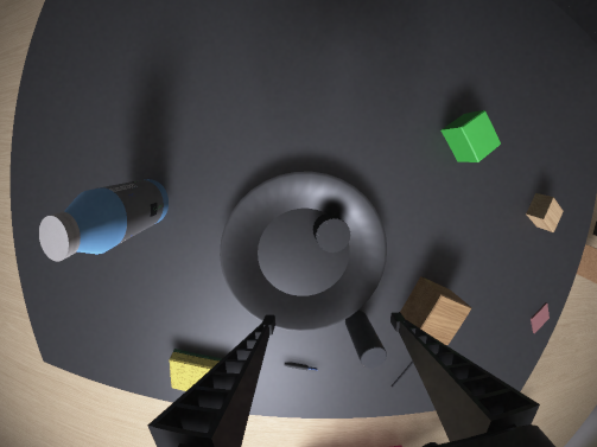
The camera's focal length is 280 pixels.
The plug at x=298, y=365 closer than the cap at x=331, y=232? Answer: no
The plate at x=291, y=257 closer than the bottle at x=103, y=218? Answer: no
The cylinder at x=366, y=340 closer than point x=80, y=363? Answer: yes
